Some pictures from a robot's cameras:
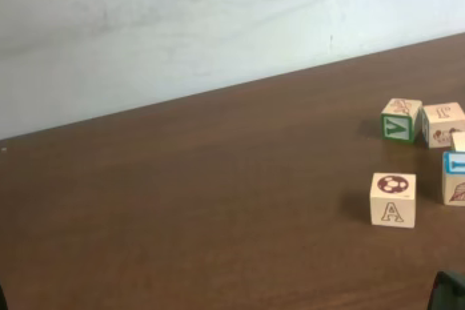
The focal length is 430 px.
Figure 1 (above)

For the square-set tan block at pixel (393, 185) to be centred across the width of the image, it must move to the left.
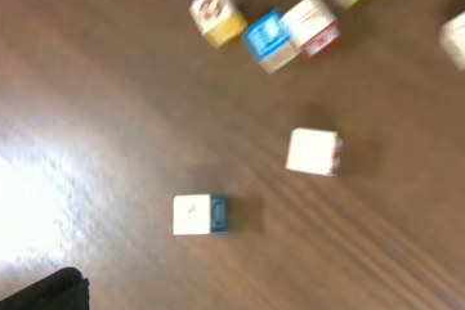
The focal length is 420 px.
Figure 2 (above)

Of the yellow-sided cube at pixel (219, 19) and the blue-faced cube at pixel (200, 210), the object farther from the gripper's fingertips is the yellow-sided cube.
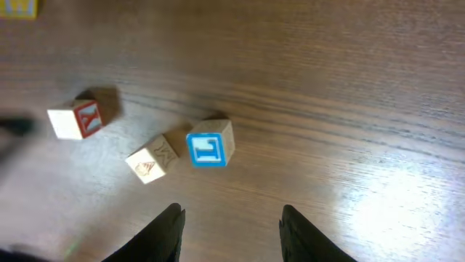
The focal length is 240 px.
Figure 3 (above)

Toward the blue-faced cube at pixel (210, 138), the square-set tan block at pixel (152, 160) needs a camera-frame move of 5 centimeters right, 2 centimeters up and 3 centimeters back.
